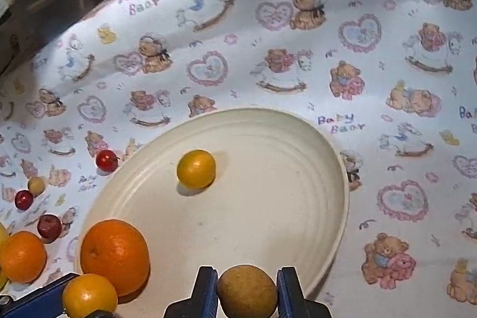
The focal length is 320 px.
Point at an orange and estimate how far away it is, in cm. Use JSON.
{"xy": [113, 247], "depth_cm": 17.8}
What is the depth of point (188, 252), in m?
0.206
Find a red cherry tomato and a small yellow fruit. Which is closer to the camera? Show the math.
Red cherry tomato: pixel (107, 161), depth ≈ 30.3 cm
Small yellow fruit: pixel (196, 166), depth ≈ 22.4 cm
Depths: 22.4 < 30.3
Closer to the camera: small yellow fruit
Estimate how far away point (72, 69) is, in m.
0.250
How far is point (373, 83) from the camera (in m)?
0.246
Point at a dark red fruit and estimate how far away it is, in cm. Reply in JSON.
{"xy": [24, 198], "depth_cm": 33.5}
